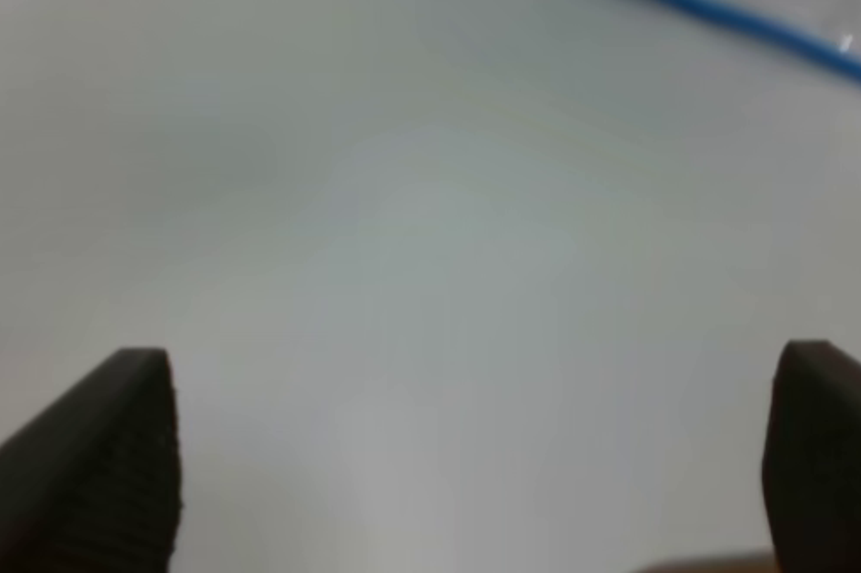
The off-center distance of the zipper strip at column 755, row 25 from the gripper centerline is 0.127 meters right.
Along the gripper's pointing direction, the zipper strip at column 755, row 25 lies ahead of the fingertips by 0.332 meters.
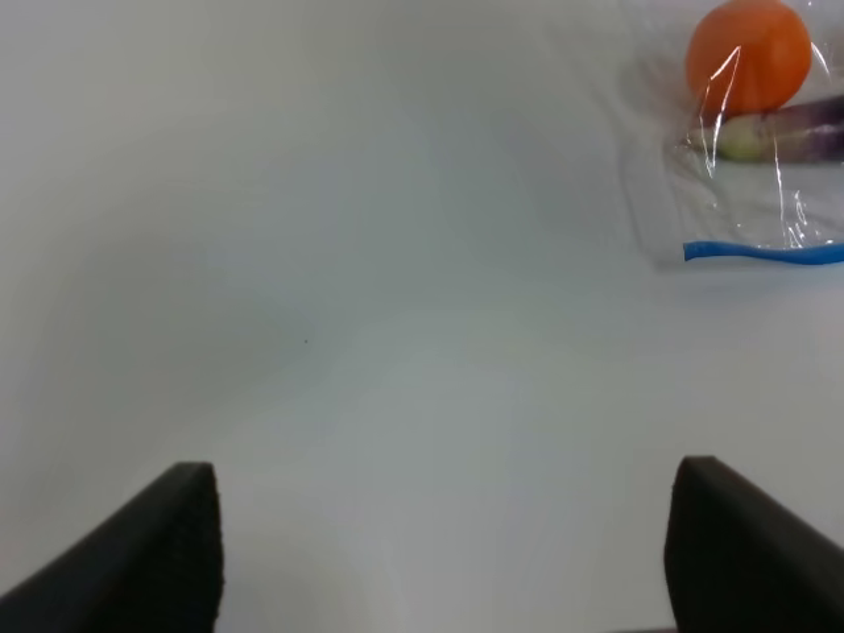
The off-center distance of the bag at column 739, row 173 from the gripper centerline is 0.182 meters right.
Along the gripper's pointing direction, the bag at column 739, row 173 lies ahead of the fingertips by 0.370 meters.
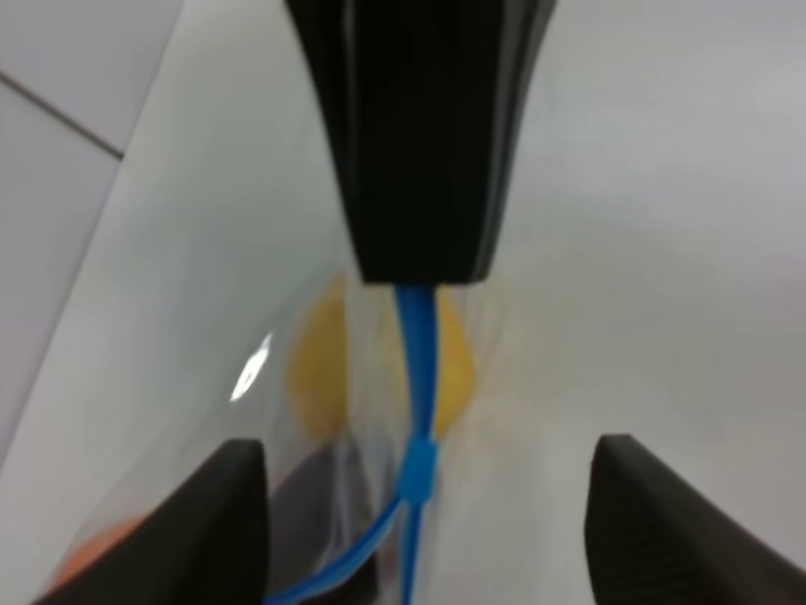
The off-center distance of the yellow pear at column 317, row 364 from the gripper centerline is 0.045 meters left.
Along the gripper's pointing direction, the yellow pear at column 317, row 364 lies ahead of the fingertips by 0.217 meters.
